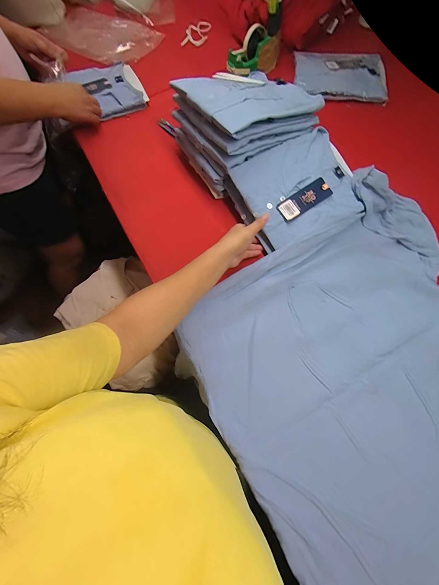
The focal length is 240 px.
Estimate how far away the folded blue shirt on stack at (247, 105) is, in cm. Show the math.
Edge pixels: (171, 87), (322, 97)
True size ≈ 32.3 cm
Size in the image = sqrt((322 - 171)^2 + (97 - 87)^2) = 151 px
Depth = focal length * true size / size in the image = 240 * 32.3 / 151 = 51.3 cm
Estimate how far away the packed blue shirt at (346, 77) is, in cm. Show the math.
Edge pixels: (294, 76), (386, 79)
True size ≈ 26.9 cm
Size in the image = sqrt((386 - 294)^2 + (79 - 76)^2) = 92 px
Depth = focal length * true size / size in the image = 240 * 26.9 / 92 = 70.2 cm
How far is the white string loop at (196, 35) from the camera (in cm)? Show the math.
Edge pixels: (181, 46), (210, 23)
True size ≈ 13.1 cm
Size in the image = sqrt((210 - 181)^2 + (46 - 23)^2) = 37 px
Depth = focal length * true size / size in the image = 240 * 13.1 / 37 = 85.0 cm
